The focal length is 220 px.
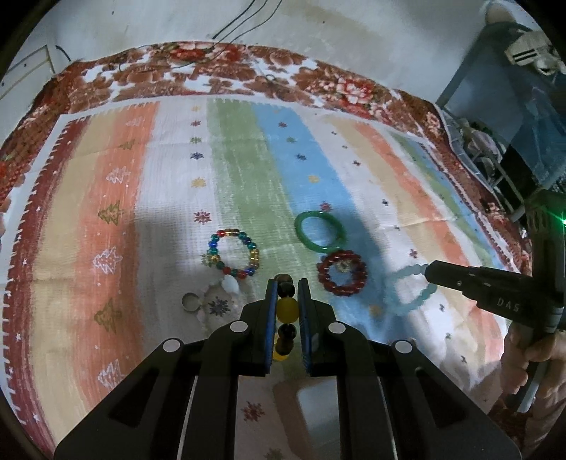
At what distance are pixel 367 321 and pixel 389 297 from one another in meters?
0.060

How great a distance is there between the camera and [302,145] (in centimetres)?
42.9

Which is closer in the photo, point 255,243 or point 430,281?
point 430,281

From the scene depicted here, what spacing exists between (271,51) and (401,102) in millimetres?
672

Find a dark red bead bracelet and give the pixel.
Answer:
(341, 272)

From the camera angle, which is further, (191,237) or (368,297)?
(368,297)

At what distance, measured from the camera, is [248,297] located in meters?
0.231

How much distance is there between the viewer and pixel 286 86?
618 mm

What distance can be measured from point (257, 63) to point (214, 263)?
76.8 cm

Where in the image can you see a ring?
[190,302]

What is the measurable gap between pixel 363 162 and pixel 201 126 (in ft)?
1.203

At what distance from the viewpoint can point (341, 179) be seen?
1.323 feet

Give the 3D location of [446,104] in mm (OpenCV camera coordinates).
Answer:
(1071, -868, 968)

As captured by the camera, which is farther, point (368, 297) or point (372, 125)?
point (372, 125)

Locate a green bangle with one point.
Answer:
[320, 232]

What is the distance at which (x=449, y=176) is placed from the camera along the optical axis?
71.9cm

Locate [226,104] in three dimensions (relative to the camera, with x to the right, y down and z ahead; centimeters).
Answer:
(-14.4, -30.5, 43.8)

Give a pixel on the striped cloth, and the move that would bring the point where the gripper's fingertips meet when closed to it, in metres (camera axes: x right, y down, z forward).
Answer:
(159,177), offset (-0.189, -0.118, 0.147)

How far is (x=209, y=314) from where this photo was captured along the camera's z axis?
20.7cm

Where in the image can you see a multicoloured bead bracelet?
(235,253)

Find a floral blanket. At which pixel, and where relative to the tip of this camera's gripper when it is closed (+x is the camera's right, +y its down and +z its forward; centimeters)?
(212, 71), offset (-23.7, -55.4, 39.4)

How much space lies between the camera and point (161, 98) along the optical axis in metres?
0.393

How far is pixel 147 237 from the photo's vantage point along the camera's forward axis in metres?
0.228
